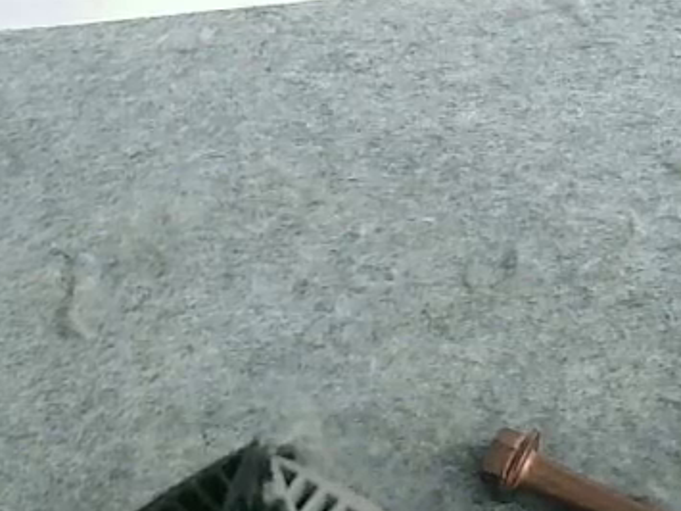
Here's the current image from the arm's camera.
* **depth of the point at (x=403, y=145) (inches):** 13
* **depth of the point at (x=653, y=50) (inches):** 15
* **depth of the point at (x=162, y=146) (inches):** 14
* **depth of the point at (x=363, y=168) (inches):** 13
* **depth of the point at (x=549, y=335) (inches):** 10
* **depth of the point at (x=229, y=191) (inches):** 13
